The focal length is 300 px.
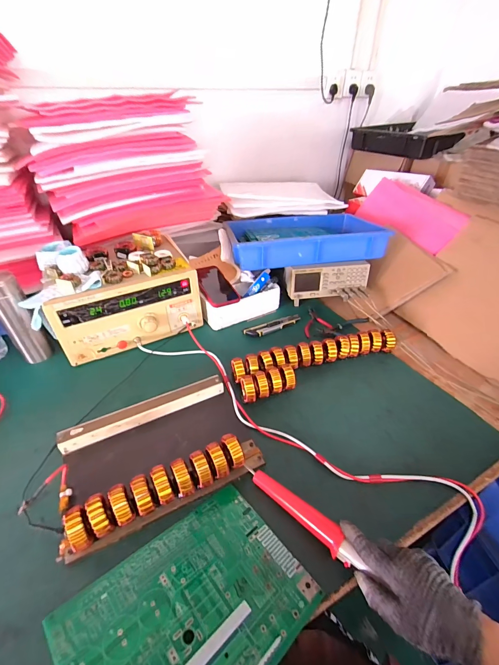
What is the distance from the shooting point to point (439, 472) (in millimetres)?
497

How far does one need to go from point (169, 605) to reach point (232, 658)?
0.269ft

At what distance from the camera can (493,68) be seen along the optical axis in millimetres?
1176

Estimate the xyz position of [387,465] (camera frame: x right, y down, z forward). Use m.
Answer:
(0.239, 0.230, 0.522)

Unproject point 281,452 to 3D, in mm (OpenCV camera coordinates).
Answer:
(55, 210, 528)

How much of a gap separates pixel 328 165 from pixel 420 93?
19.98 inches

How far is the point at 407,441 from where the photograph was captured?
547 mm

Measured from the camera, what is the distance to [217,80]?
1.142 m

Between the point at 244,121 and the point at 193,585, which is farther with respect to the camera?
the point at 244,121

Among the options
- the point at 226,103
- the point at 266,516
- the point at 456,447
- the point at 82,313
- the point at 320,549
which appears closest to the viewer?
the point at 320,549

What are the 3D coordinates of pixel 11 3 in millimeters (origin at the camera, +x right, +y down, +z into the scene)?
(-696, -961, 881)

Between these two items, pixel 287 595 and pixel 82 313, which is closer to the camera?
pixel 287 595

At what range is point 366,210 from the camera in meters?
1.053

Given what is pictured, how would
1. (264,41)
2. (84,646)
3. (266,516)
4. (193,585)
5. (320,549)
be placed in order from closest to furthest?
(84,646) → (193,585) → (320,549) → (266,516) → (264,41)

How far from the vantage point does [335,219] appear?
40.37 inches

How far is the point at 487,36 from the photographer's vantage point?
3.809 ft

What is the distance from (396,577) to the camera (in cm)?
31.8

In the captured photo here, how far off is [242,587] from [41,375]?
591 millimetres

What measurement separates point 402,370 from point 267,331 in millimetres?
322

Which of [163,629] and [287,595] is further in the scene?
[287,595]

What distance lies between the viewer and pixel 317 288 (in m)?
0.808

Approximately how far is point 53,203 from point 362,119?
1.260 m

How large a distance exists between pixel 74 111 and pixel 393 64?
1.339 meters
